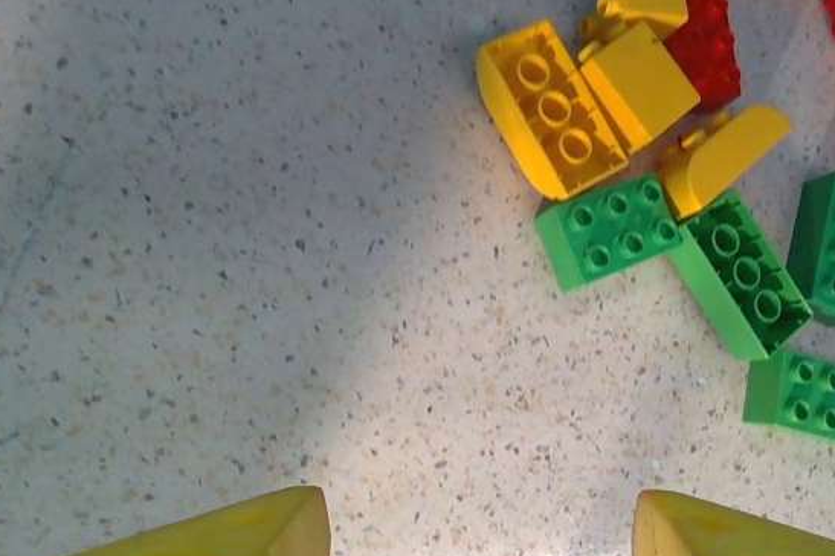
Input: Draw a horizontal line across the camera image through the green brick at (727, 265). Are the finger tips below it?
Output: Yes
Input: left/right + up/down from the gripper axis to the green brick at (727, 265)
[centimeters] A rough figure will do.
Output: Right by 10 cm, down by 2 cm
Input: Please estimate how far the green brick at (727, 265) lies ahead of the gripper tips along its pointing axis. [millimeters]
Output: 156 mm
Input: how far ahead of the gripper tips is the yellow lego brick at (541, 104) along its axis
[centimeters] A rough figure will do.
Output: 16 cm
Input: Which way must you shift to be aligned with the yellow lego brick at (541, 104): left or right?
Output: Right
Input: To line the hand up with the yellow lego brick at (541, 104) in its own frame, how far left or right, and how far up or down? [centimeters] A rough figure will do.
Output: Right by 2 cm, up by 4 cm
